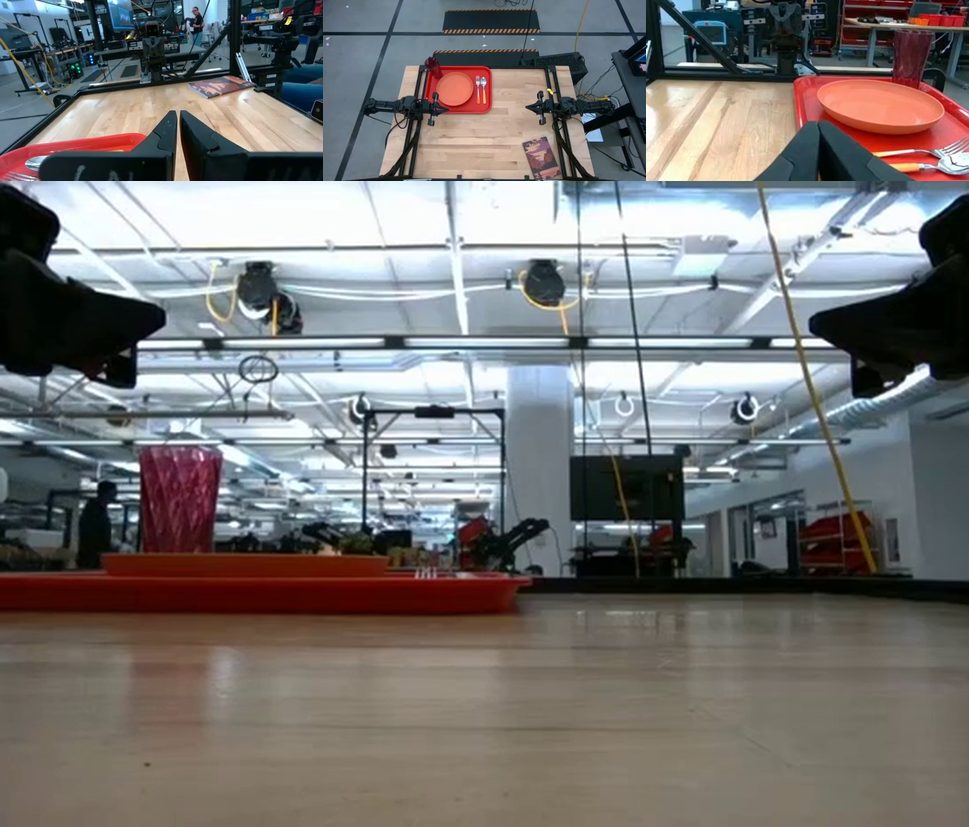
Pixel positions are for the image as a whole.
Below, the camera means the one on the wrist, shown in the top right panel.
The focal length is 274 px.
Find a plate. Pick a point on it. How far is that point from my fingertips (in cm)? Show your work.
Where the fingertips would meet: at (815, 131), depth ≈ 10.9 cm
Plate: at (880, 104), depth ≈ 60.8 cm
Forward = object depth - fingertip depth = 60.8 - 10.9 = 49.9 cm
Right of the fingertips ≈ 19.4 cm
Down from the fingertips ≈ 2.4 cm
Straight-line distance = √(forward² + right² + down²) = √(49.9² + 19.4² + 2.4²) = 53.6 cm
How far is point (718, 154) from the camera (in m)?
0.407
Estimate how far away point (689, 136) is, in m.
0.455
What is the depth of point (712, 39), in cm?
239.4
